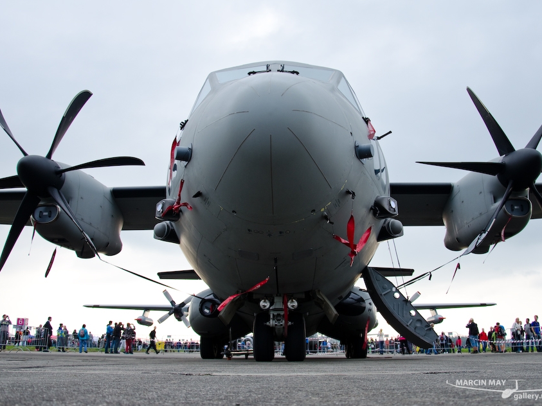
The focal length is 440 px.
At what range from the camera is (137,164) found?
28.3 feet

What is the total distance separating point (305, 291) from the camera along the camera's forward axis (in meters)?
7.41

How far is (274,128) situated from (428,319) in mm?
31387

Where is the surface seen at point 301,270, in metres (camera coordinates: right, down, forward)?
(0.48, 1.05, 6.85)

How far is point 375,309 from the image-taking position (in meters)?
12.5

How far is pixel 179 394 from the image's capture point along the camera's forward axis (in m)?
2.41

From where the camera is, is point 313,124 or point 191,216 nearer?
point 313,124

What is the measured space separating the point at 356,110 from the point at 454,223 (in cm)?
424

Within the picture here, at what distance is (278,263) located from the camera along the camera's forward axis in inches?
262

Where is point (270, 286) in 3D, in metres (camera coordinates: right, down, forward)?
(-0.01, 1.35, 7.17)

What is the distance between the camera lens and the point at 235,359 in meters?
11.5

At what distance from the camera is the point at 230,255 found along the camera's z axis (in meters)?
6.70

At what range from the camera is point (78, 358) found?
11.0 meters

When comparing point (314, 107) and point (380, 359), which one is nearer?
point (314, 107)

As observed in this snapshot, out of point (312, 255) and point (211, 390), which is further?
point (312, 255)

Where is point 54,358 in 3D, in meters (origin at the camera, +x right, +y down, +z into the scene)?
(-4.71, 3.40, 9.77)

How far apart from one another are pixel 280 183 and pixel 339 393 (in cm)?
320

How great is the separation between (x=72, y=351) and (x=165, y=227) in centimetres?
2340

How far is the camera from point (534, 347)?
21.9m

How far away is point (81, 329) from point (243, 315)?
54.2 feet

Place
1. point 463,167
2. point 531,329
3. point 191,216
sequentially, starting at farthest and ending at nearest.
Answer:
point 531,329, point 463,167, point 191,216

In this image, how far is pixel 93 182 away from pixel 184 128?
3.87 m

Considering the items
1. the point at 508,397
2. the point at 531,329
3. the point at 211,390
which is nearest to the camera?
the point at 508,397
